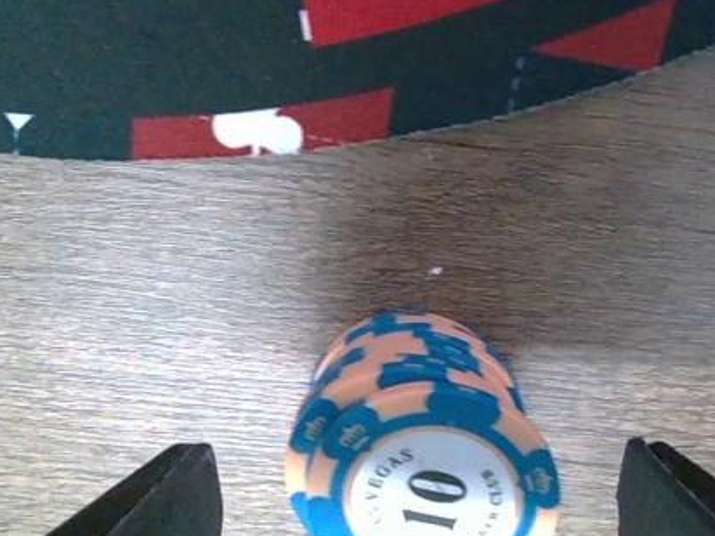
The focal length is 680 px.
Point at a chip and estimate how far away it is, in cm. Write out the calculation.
Position in the image: (432, 481)
Edges: (308, 471), (556, 511)
Apparent size = √((556 − 308)² + (511 − 471)²) = 251 px
Actual size ≈ 3.7 cm
Distance from the camera = focal length × actual size ÷ apparent size = 680 × 3.7 ÷ 251 = 10.0 cm
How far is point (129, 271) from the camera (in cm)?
12.9
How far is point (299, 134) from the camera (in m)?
0.118
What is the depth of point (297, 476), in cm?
10.3
